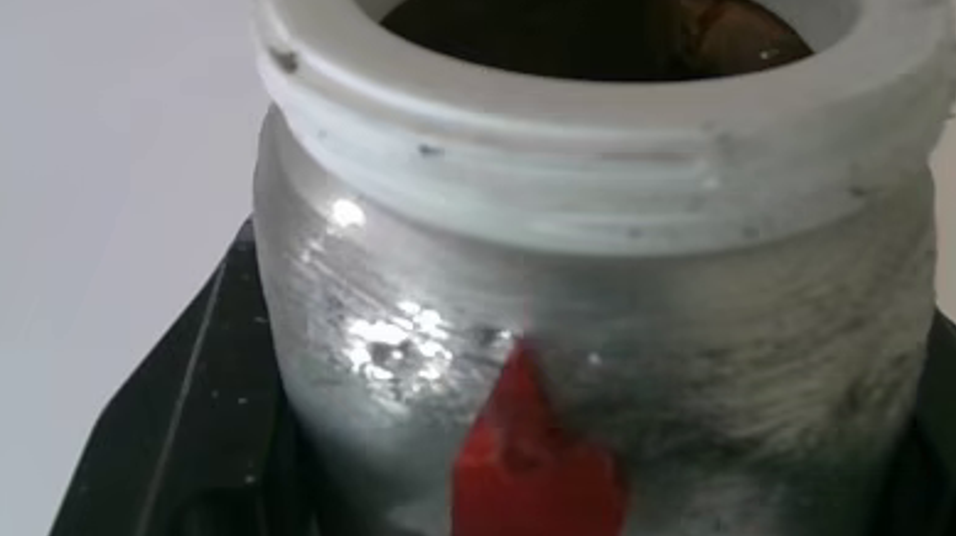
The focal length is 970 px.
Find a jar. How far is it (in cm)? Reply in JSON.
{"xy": [709, 249], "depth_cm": 5.2}
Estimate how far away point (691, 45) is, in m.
0.069
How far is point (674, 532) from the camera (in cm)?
5.9
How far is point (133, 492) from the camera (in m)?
0.059
